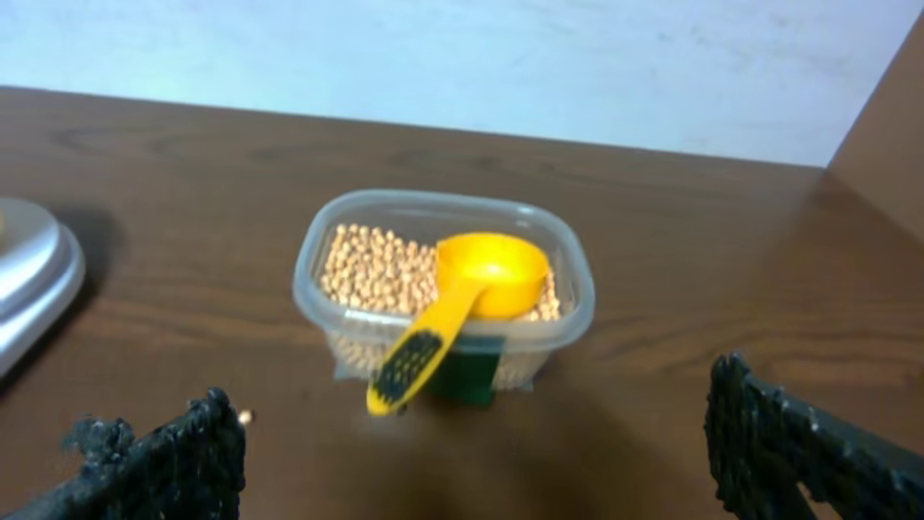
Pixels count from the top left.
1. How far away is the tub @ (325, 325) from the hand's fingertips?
5.5 in.
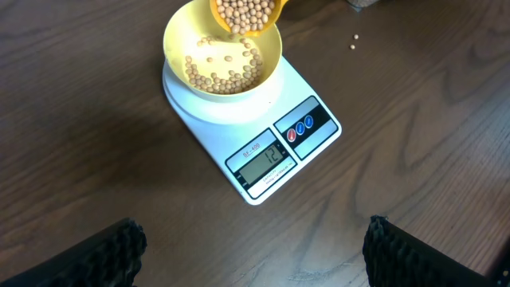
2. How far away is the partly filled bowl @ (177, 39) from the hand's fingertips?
9.5 in.
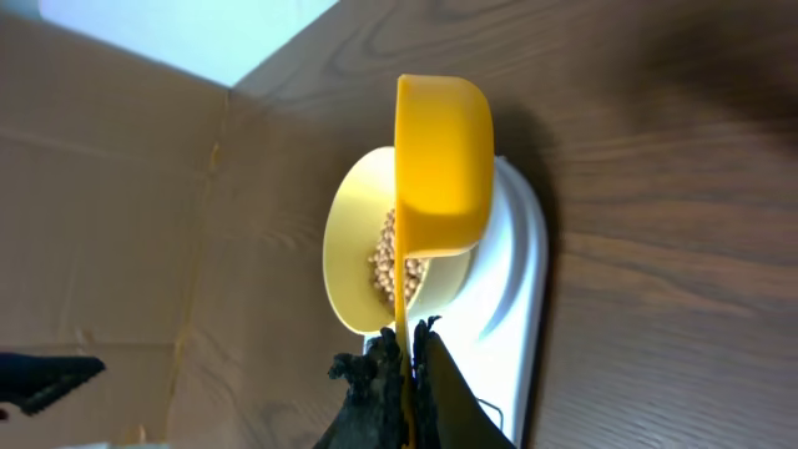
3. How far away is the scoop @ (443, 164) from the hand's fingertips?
2.2 in.
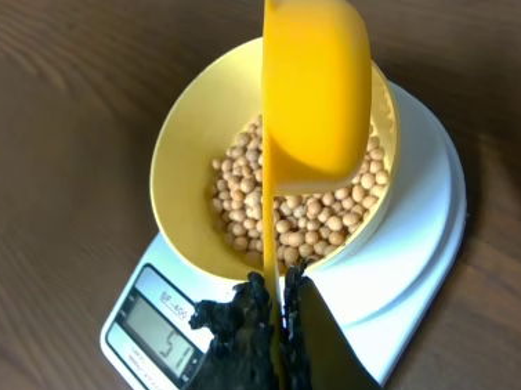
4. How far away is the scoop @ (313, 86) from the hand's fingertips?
2.2 in.
